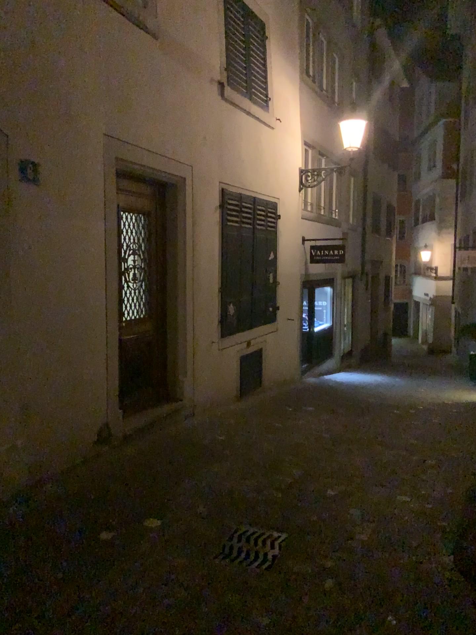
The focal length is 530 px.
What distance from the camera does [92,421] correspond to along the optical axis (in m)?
4.75

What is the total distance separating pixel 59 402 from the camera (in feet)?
14.1

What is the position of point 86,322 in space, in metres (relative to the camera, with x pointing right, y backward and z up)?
(-1.30, -4.57, -0.10)

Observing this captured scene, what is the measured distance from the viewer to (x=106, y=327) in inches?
191

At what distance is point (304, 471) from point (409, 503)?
0.97 metres

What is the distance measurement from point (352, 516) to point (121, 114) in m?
3.92

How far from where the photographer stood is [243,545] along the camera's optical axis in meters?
3.31

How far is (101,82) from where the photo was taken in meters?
4.56

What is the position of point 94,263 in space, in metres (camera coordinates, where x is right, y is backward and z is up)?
(-1.25, -4.62, 0.42)

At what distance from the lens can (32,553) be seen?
3121 mm

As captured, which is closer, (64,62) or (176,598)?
(176,598)

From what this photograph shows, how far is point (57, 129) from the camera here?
407 centimetres

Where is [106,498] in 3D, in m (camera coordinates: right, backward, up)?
(-0.97, -3.92, -1.40)

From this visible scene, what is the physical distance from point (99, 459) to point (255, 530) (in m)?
1.73

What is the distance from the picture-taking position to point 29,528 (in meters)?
3.37

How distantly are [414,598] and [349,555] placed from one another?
491 mm

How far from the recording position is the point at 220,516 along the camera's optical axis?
3.71 meters

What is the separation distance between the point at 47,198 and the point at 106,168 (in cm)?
87

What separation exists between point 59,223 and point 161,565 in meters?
2.61
